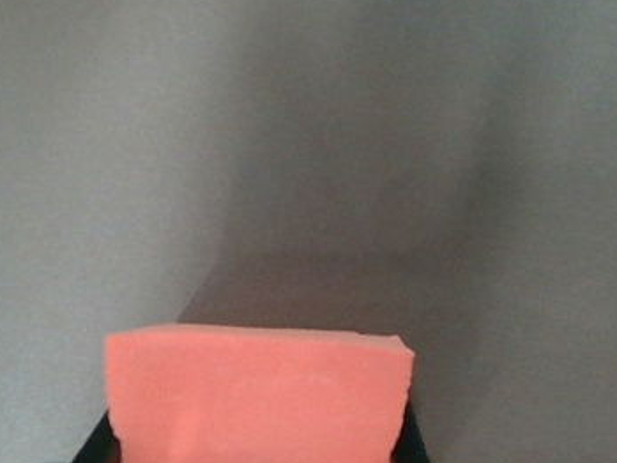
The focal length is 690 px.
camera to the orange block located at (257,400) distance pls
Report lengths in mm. 130 millimeters
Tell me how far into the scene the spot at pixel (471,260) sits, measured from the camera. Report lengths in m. 0.192 meters
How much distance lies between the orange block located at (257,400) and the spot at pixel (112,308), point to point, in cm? 7.9 centimeters
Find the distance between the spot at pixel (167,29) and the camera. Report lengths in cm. 19.9 centimeters
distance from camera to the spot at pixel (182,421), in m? 0.131 meters
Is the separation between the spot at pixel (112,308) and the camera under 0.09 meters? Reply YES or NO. NO
